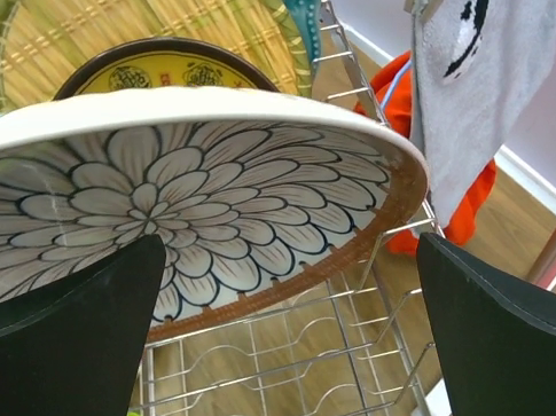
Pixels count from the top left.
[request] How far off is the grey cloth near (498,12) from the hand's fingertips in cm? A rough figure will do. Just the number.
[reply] 26
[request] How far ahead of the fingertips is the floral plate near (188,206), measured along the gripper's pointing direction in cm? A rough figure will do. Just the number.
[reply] 3
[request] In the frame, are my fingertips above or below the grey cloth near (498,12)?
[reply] Below.
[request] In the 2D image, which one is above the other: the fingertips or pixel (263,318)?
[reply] The fingertips.
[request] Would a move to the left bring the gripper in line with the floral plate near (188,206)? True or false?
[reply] True.
